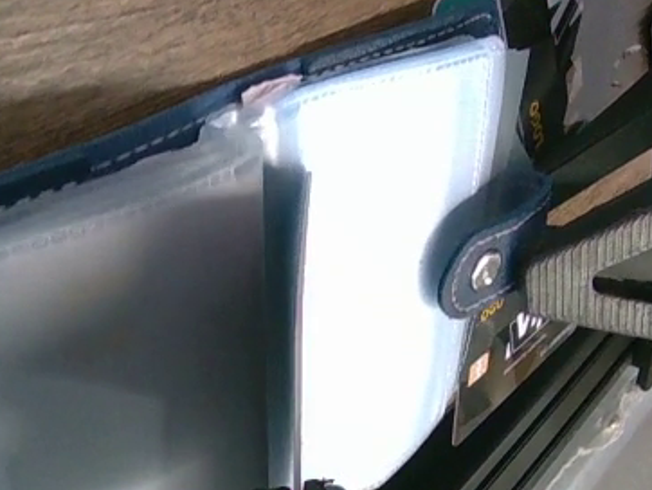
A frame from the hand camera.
<question>The spot at [173, 38] from the spot at [589, 238], distance in cm?</question>
<answer>9.7 cm</answer>
<question>Would you say the spot at [65, 406] or the spot at [589, 238] is farther from the camera?</question>
<answer>the spot at [589, 238]</answer>
<question>Quick check: how far is the spot at [65, 406] from the spot at [602, 65] in cm?</question>
<answer>18.4 cm</answer>
<question>From where this photo was taken, how far away is the spot at [602, 65] in cm?</question>
<answer>21.2 cm</answer>
<question>Compute the depth of the spot at [173, 38] in camera coordinates. Give it in cm.</question>
<answer>9.8 cm</answer>
<question>Please identify which of the spot at [233, 317] and the spot at [344, 406] is nearest the camera.</question>
<answer>the spot at [233, 317]</answer>
<question>Q: distance between the spot at [233, 317] and the spot at [479, 42] in cm?</question>
<answer>7.3 cm</answer>
<question>What's the range from the camera to the spot at [479, 42] in cm?</question>
<answer>13.9 cm</answer>
